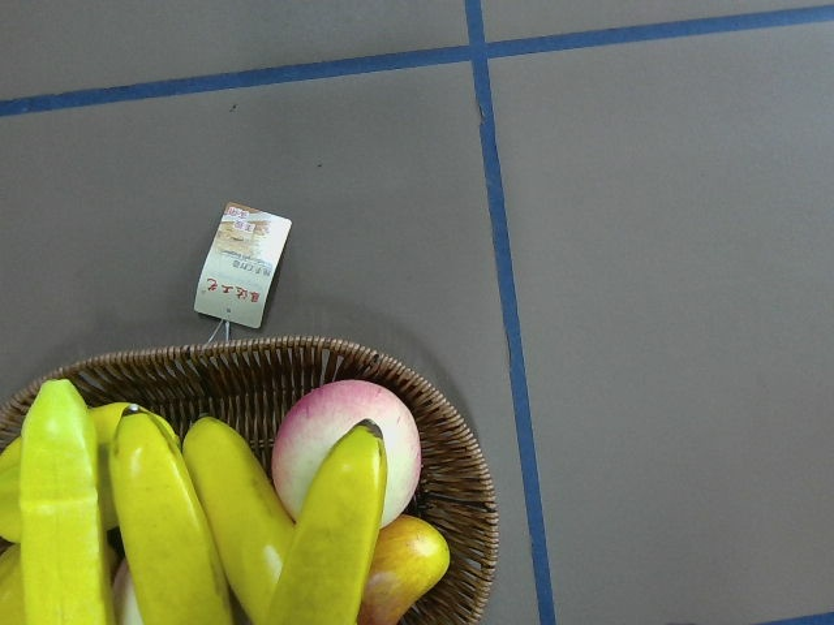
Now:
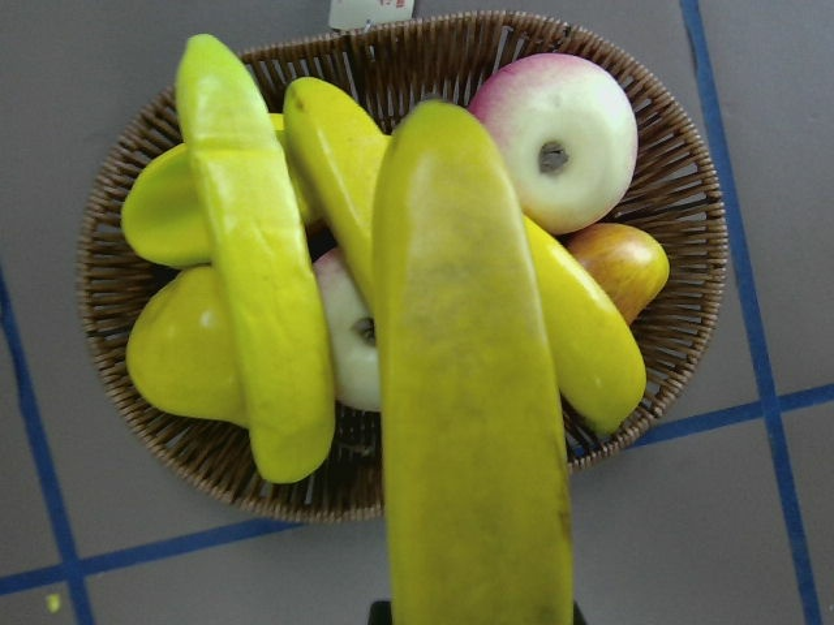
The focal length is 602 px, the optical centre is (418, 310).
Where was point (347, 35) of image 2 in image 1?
[187, 351]
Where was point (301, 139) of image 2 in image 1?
[112, 481]
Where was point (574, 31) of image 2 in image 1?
[381, 359]
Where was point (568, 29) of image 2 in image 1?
[377, 357]
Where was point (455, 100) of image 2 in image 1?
[293, 386]
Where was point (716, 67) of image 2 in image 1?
[527, 365]
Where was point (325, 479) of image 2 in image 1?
out of view
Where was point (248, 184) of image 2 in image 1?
[55, 531]
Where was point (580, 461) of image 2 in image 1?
out of view
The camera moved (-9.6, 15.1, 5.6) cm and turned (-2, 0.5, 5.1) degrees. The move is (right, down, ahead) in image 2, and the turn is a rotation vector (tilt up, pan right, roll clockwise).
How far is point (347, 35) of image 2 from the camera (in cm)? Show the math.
Same point in image 1: (187, 351)
Lens distortion: small
Corrected for the turn = (187, 351) rotated by (2, -0.5, -5.1) degrees = (185, 351)
Shift in y = 351 - 35 = 316 px
Pixels from centre = 351 - 310 = 41 px
Depth = (focal length * move down - pixels from centre * move ahead) / shift = (602 * 15.1 - 41 * 5.6) / 316 = (9090.2 - 229.6) / 316 = 8860.6 / 316 = 28.0 cm
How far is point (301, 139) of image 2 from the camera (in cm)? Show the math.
Same point in image 1: (112, 481)
Lens distortion: small
Corrected for the turn = (112, 481) rotated by (2, -0.5, -5.1) degrees = (124, 486)
Shift in y = 486 - 139 = 347 px
Pixels from centre = 486 - 310 = 176 px
Depth = (focal length * move down - pixels from centre * move ahead) / shift = (602 * 15.1 - 176 * 5.6) / 347 = (9090.2 - 985.6) / 347 = 8104.6 / 347 = 23.4 cm
